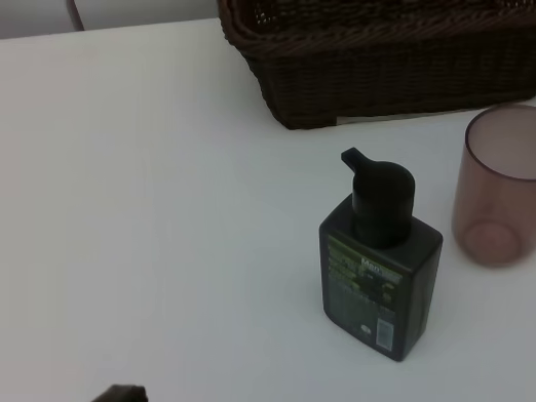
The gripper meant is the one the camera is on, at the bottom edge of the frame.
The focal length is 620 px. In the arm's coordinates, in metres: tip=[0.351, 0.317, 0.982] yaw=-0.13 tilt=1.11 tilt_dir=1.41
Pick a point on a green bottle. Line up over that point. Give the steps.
Green bottle: at (380, 272)
Where the gripper would land: below the picture
Gap right in the picture ~ 0.030 m
Gap up in the picture ~ 0.148 m
Picture right, in the arm's axes = (cos(yaw), sin(yaw)) = (cos(-0.13), sin(-0.13)) = (0.992, -0.130)
Picture up, in the arm's axes = (-sin(yaw), cos(yaw)) = (0.130, 0.992)
Move = gap right * picture right + gap up * picture up = 0.030 * (0.992, -0.130) + 0.148 * (0.130, 0.992) = (0.049, 0.143) m
Target = tip + move = (0.351, 0.317) + (0.049, 0.143) = (0.400, 0.460) m
Distance to move = sqrt(0.049**2 + 0.143**2) = 0.151 m
Already lined up (within 0.02 m)? 0.151 >= 0.02, so no
